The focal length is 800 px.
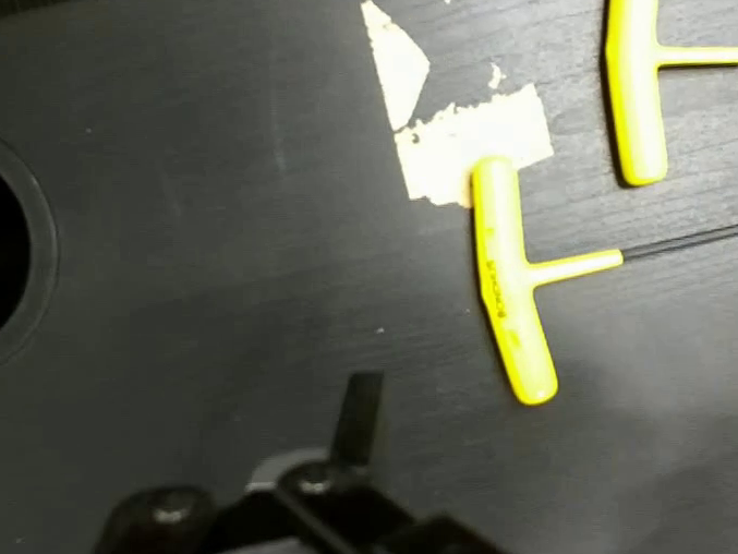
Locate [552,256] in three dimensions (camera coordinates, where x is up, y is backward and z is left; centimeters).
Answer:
(0.7, -26.0, -6.1)

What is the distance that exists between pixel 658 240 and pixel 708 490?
0.086 metres

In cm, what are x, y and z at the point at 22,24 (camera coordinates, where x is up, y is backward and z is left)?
(7.9, -26.8, 10.8)

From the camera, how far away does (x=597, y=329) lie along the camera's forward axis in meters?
0.259

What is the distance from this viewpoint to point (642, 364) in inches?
10.18

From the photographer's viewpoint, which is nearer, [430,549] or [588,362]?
[430,549]

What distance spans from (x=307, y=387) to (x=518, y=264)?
0.080 metres

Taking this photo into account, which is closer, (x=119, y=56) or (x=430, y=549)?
(x=430, y=549)

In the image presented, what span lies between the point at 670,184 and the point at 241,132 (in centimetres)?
14.1

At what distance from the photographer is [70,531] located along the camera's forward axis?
0.892 feet

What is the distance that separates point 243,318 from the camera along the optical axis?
0.876 feet

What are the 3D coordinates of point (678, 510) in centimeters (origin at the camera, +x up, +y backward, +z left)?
(-7.9, -25.9, -10.5)

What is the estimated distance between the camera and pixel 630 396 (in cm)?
25.9

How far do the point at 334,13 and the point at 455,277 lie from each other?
93 mm

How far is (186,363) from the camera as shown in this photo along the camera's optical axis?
0.881 ft

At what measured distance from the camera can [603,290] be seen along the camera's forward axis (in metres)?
0.259

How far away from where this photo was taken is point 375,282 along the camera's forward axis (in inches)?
10.39

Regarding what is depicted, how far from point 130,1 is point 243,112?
4.9 cm

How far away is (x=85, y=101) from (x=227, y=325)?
8.4 cm

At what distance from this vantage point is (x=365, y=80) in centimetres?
26.3
